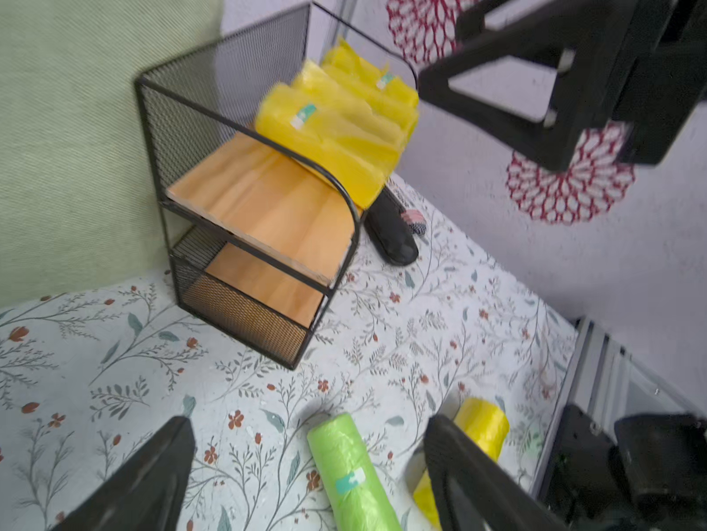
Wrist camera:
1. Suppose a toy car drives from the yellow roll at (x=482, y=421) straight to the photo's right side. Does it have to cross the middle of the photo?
No
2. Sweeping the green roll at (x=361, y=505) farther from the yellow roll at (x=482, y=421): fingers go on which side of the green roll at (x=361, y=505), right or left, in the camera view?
Right
